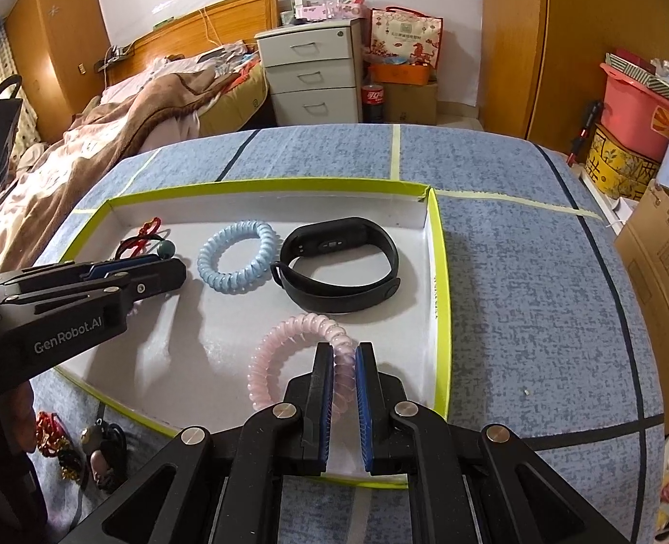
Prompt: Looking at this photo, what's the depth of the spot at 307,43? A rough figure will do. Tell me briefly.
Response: Looks like 908 mm.

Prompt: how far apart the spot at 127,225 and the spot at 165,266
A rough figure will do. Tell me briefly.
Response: approx 125 mm

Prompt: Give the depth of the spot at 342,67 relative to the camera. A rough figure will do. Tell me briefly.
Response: Somewhere near 991 mm.

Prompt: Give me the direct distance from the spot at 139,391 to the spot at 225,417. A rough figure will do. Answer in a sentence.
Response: I get 58 mm.

